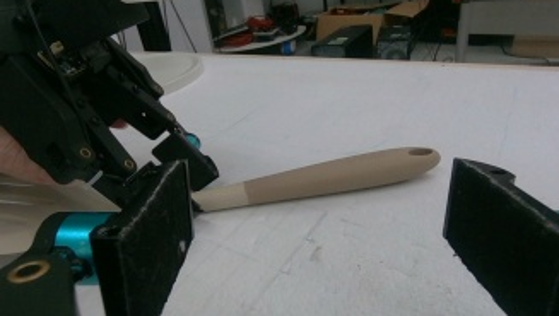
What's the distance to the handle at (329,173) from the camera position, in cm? 21.2 cm
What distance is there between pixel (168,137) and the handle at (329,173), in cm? 9.8 cm
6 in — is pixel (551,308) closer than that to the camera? yes
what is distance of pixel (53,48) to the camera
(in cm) 16.9 cm
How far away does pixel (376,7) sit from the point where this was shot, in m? 2.952 m
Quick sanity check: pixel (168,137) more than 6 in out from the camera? yes
